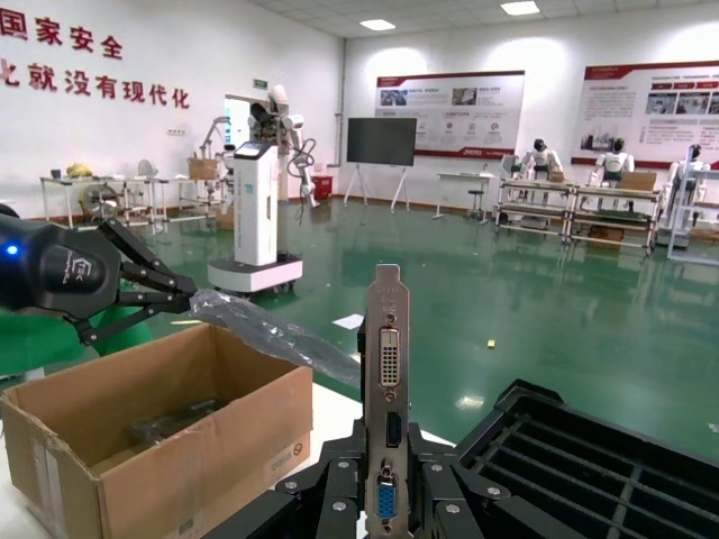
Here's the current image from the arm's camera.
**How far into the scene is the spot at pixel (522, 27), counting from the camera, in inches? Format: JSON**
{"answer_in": 244.5}

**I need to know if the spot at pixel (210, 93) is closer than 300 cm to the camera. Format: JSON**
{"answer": false}

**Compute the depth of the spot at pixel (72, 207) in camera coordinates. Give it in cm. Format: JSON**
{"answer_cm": 510.4}

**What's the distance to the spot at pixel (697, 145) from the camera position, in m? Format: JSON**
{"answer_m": 5.517}

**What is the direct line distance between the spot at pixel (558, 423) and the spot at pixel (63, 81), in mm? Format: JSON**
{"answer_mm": 6024}

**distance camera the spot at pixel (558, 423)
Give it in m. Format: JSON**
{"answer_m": 0.576}

